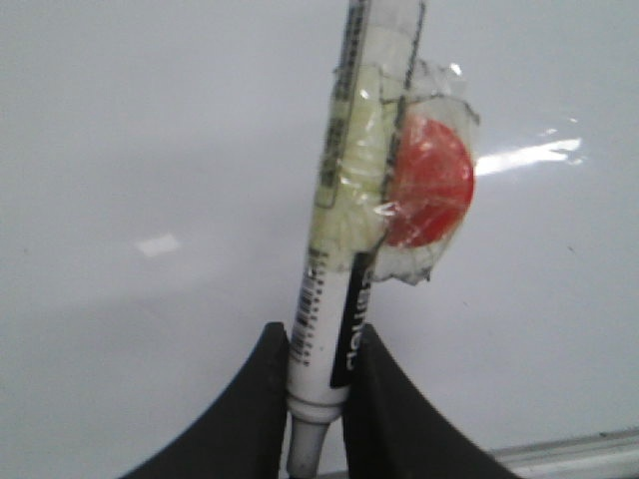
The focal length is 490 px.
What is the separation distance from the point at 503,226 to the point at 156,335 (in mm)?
152

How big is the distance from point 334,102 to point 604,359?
0.171 metres

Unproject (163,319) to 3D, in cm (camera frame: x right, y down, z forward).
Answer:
(-6.7, 4.3, 21.2)

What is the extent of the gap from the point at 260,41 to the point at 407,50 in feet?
0.390

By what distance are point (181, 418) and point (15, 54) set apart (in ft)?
0.549

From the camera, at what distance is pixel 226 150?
0.203 metres

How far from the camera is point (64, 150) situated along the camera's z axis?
0.679 feet

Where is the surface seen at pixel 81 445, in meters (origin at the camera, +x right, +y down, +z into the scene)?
(-0.106, 0.100, 0.220)

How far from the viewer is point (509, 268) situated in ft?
0.651

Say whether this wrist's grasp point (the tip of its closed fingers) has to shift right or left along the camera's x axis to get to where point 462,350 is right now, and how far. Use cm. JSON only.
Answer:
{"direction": "right", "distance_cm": 5.9}

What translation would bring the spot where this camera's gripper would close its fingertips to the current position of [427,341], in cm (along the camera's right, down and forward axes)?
(4.5, 1.7, 8.7)

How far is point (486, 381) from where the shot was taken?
0.203 meters

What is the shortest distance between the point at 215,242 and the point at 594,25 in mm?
171

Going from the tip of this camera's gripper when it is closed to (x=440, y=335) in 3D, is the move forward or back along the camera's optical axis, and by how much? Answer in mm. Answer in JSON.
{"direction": "forward", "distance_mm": 87}

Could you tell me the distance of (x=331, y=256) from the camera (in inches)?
3.81

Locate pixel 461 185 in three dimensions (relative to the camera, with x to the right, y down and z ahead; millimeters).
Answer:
(30, -7, 104)

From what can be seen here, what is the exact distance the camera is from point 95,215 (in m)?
0.209

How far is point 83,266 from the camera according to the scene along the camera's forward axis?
212 mm

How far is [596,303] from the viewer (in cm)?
19.7

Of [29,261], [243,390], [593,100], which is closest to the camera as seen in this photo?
[243,390]

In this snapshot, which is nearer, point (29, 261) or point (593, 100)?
point (593, 100)

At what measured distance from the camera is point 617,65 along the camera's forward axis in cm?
18.9

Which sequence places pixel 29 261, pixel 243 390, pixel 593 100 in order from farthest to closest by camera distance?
1. pixel 29 261
2. pixel 593 100
3. pixel 243 390

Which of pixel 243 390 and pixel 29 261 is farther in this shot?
pixel 29 261

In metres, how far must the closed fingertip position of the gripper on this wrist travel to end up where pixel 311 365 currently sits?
0.019

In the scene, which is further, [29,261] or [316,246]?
[29,261]

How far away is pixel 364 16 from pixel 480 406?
171 millimetres
